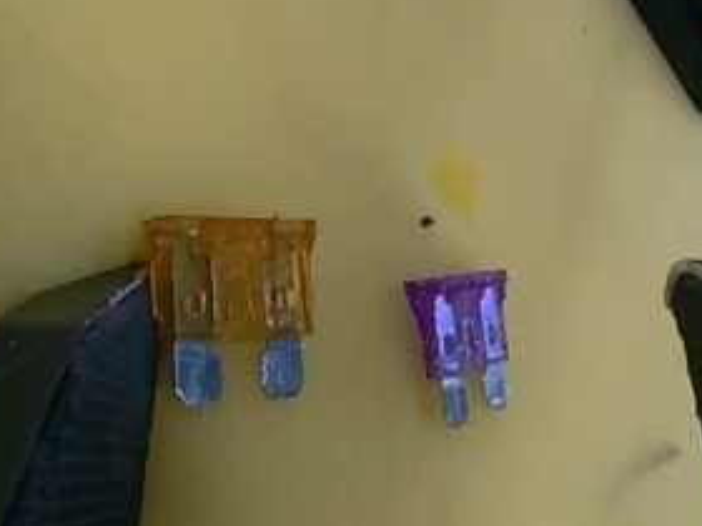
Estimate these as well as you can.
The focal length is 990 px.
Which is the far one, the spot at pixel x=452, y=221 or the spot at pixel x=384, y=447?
The spot at pixel x=452, y=221
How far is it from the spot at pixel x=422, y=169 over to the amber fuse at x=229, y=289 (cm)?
Roughly 4.3 centimetres
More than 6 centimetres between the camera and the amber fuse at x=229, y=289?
Yes
